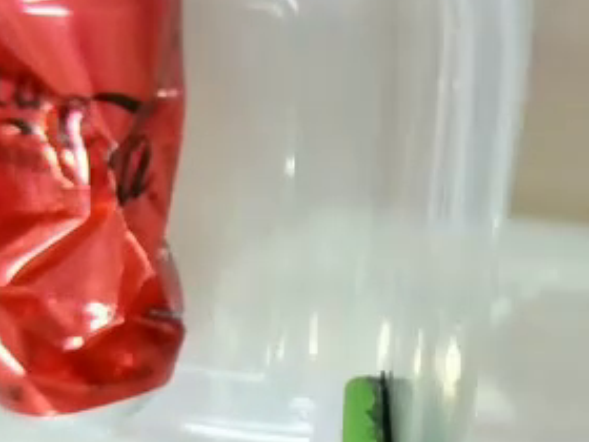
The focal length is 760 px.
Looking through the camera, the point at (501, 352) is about 41.2cm away.
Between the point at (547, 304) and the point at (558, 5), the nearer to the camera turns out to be the point at (558, 5).
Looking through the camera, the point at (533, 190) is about 37.5cm away.
